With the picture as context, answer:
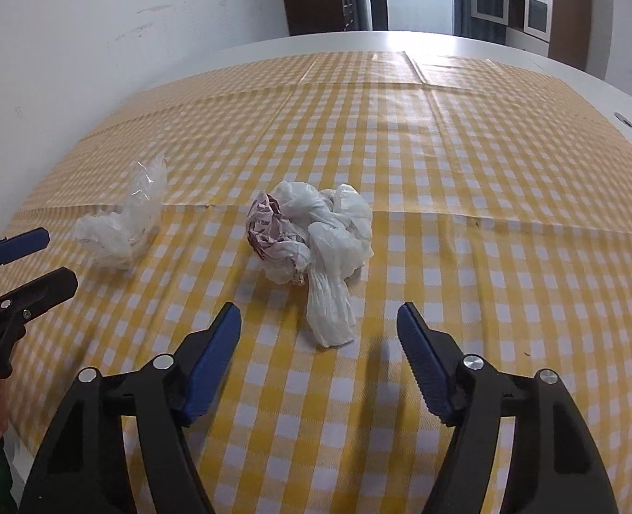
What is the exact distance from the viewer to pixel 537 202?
0.568 feet

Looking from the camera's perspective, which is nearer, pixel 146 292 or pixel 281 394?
pixel 281 394

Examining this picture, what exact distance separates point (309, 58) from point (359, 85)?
0.243 m

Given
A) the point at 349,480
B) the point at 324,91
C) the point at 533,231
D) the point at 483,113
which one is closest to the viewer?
the point at 349,480

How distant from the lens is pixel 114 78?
0.569 m

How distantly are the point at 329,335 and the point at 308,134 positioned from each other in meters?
0.213

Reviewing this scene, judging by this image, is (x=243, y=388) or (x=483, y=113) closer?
(x=243, y=388)

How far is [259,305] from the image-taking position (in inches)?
6.17

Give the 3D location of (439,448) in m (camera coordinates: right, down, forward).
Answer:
(0.055, 0.087, 0.097)

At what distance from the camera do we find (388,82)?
0.346 metres

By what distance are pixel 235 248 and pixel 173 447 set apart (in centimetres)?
14.9

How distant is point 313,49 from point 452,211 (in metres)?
0.608

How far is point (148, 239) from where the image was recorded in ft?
0.632

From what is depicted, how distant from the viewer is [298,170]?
23.1cm

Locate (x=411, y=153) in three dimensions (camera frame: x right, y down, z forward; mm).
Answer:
(84, -89, 226)

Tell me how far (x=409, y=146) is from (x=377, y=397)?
21.0 centimetres

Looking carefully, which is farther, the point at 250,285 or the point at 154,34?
the point at 154,34

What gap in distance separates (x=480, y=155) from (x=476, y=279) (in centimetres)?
13.8

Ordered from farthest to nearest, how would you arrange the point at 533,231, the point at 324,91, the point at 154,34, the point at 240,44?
the point at 240,44 → the point at 154,34 → the point at 324,91 → the point at 533,231

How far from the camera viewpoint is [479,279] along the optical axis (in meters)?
0.145

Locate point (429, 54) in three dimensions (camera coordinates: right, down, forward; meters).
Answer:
(0.243, -0.423, 0.450)

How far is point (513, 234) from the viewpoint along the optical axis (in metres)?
0.160

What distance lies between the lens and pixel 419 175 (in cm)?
20.7
